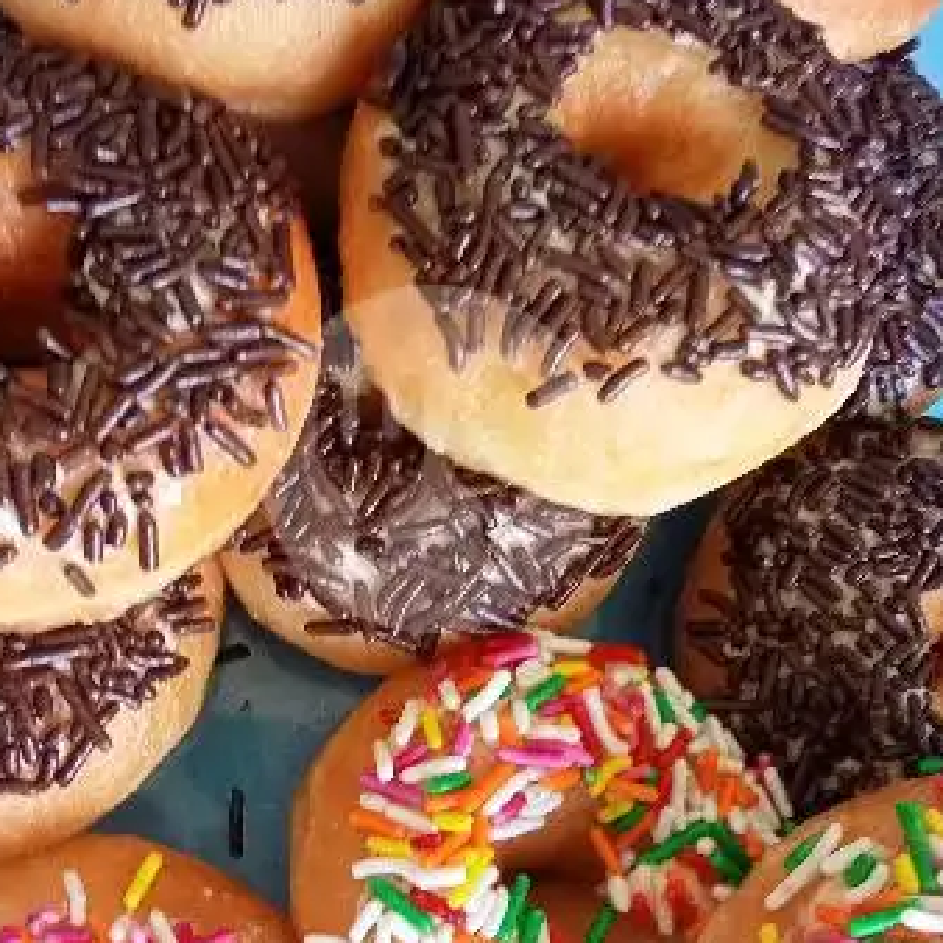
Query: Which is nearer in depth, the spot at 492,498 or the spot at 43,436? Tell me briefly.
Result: Looks like the spot at 43,436.
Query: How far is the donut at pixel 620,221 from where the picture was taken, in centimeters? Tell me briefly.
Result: Its depth is about 31.8 cm.
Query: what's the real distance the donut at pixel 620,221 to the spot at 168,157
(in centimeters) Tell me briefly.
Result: I'd say 5.8 cm.
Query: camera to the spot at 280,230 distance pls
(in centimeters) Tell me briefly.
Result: That's 32.5 cm.
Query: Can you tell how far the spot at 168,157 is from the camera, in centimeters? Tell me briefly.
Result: The camera is 32.1 cm from the spot at 168,157.
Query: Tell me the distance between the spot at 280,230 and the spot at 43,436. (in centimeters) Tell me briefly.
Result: Close to 4.4 cm.
